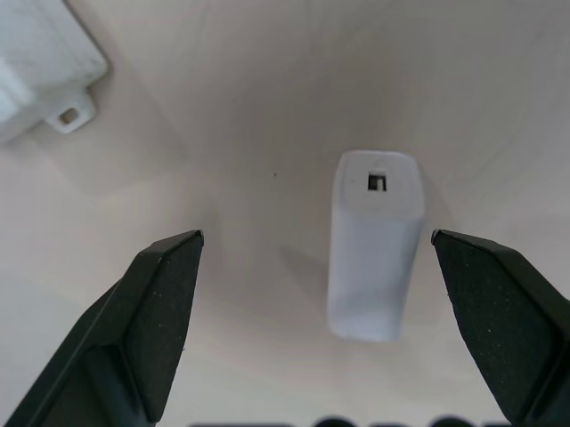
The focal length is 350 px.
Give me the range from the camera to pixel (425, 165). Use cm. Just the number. 10.9
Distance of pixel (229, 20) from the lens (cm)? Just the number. 9.4
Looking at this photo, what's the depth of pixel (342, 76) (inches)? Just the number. 3.8
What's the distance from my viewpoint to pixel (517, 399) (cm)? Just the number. 6.8
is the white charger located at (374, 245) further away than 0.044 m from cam Yes.
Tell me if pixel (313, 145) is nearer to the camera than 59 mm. No.
